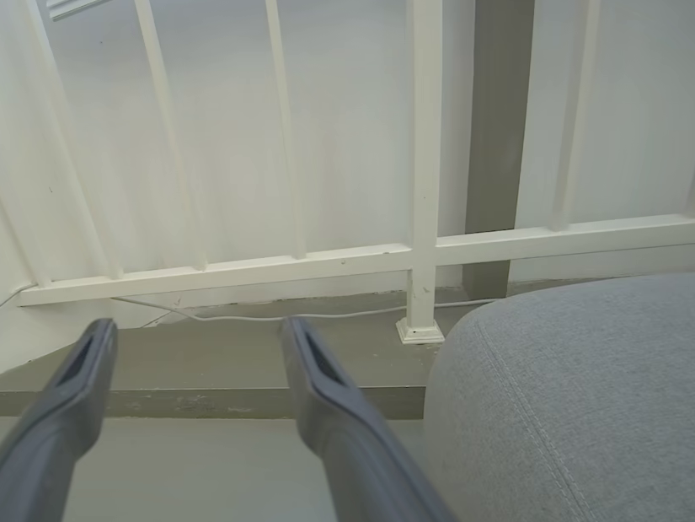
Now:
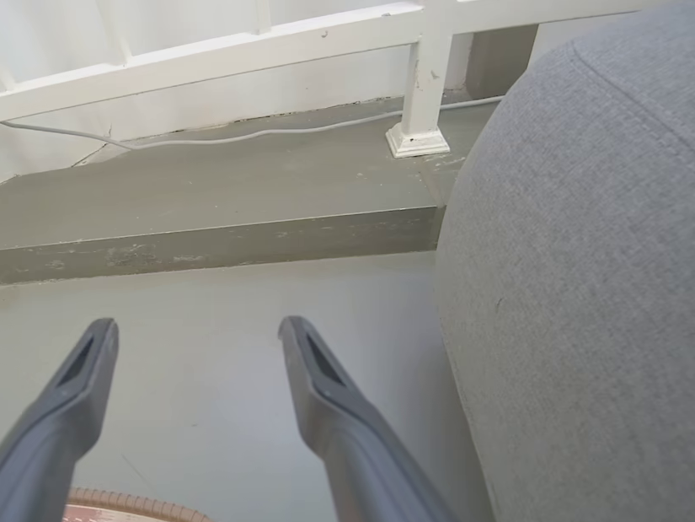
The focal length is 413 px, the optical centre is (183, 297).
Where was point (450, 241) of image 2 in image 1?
[430, 412]
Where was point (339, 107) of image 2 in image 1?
[361, 299]
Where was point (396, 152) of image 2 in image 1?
[403, 339]
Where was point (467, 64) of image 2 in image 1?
[461, 273]
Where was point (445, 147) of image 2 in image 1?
[441, 338]
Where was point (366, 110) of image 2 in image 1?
[382, 300]
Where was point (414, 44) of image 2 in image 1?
[409, 270]
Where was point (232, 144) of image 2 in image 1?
[276, 322]
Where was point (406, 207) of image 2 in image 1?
[410, 385]
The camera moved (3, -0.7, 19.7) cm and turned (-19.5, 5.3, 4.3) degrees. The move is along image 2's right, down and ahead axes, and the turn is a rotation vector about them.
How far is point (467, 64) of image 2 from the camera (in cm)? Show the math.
Same point in image 1: (461, 273)
Lens distortion: too large to triangulate
Estimated depth ≈ 67.2 cm
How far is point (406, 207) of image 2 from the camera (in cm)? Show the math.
Same point in image 1: (410, 385)
Lens distortion: small
Without the rotation = (410, 385) rotated by (19.5, -5.3, -4.3) degrees = (361, 227)
Parallax in x = 361 - 406 = -45 px
Pixels from centre = 361 - 183 = 178 px
Depth = (focal length * move right - pixels from centre * move ahead) / parallax = (413 * 3 - 178 * 19.7) / (-45) = (1239 - 3506.6) / (-45) = -2267.6 / (-45) = 50.4 cm
